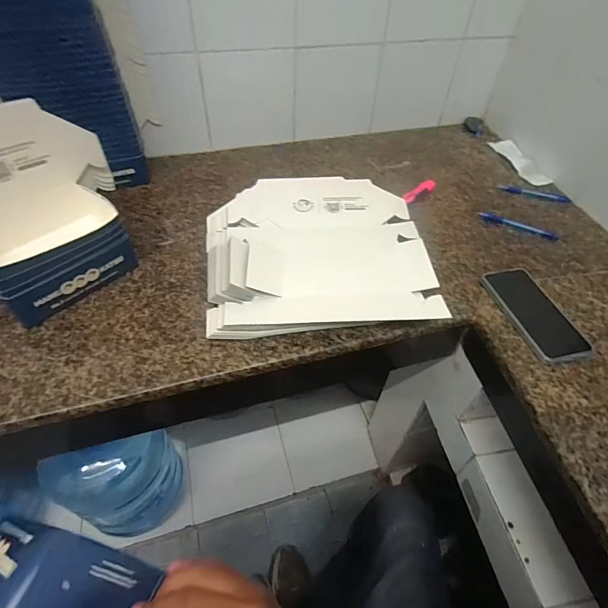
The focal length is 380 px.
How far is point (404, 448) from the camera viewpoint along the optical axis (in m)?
1.007

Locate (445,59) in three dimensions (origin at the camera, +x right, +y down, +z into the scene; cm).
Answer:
(33.5, -58.0, 89.7)

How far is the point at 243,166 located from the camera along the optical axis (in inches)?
33.12

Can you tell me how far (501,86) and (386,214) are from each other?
2.001 feet

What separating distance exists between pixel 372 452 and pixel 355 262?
82.5 centimetres

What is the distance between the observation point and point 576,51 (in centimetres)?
76.4

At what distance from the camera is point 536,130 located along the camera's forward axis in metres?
0.866

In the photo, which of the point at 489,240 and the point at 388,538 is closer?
the point at 388,538

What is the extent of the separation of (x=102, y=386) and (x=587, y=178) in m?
0.940

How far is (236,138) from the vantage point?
88.4cm

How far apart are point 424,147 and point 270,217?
0.500 meters

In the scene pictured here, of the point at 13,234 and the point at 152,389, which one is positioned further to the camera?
the point at 13,234

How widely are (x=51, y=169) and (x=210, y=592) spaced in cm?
57.2

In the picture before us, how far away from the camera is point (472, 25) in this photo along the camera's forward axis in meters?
0.857

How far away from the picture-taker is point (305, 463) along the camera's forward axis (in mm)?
1195

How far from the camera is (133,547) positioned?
101.8 centimetres

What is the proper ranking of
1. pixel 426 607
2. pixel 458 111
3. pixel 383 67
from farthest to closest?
pixel 458 111
pixel 383 67
pixel 426 607

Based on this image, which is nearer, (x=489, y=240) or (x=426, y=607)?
(x=426, y=607)

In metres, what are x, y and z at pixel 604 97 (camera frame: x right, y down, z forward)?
(0.571, -0.391, 0.717)

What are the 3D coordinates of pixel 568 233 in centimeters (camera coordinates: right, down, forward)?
(49.5, -13.2, 70.8)

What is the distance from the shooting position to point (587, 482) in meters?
0.409

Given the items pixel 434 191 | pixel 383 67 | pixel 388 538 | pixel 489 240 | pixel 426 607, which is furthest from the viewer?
pixel 383 67

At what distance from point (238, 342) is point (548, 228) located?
626 millimetres
